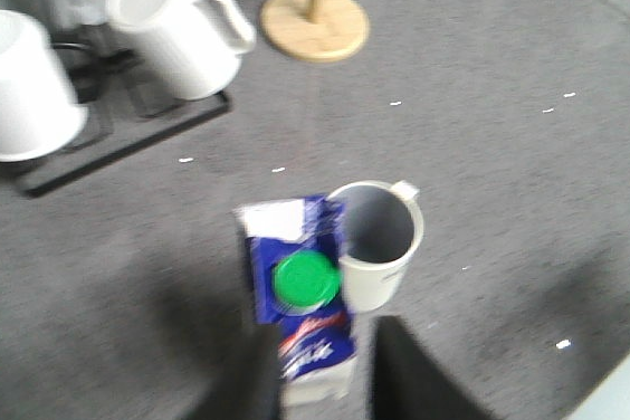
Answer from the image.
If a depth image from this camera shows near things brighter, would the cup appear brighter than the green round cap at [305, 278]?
no
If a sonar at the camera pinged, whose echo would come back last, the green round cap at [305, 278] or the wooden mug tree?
the wooden mug tree
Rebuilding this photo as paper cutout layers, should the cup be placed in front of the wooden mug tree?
yes
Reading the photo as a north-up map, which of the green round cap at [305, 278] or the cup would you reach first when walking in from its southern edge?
the green round cap
